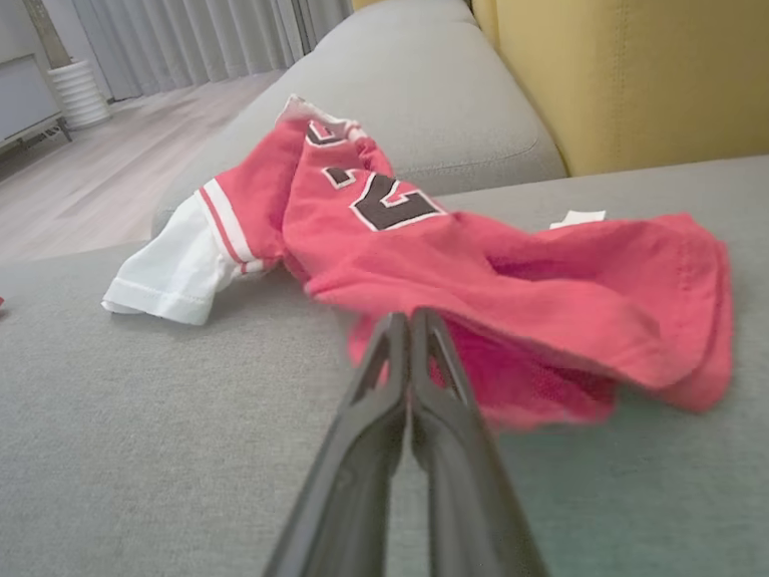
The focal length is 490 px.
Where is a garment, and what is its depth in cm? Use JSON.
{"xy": [584, 306], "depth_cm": 20.2}
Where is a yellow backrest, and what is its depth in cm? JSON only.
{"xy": [699, 13], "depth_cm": 43.1}
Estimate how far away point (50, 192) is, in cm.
204.9
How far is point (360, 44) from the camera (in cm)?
131.7
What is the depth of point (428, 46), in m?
1.12
